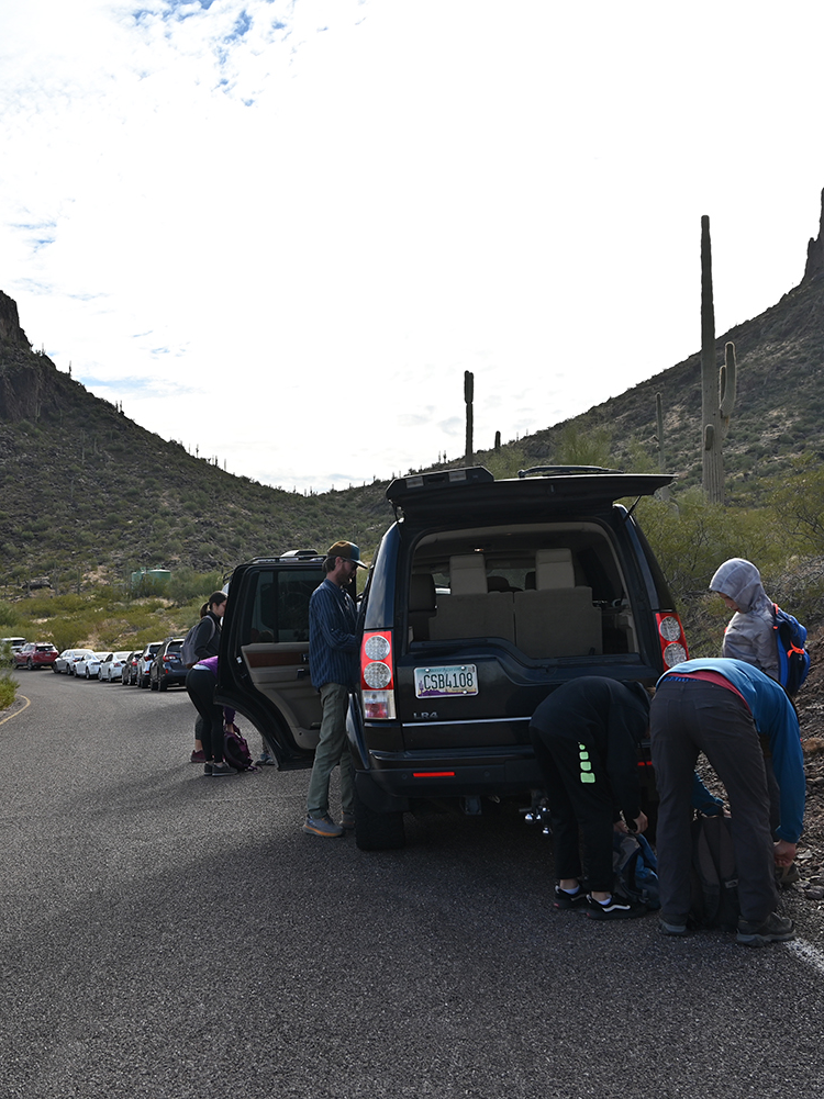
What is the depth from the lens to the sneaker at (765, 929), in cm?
464.1
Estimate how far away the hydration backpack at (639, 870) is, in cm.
536.7
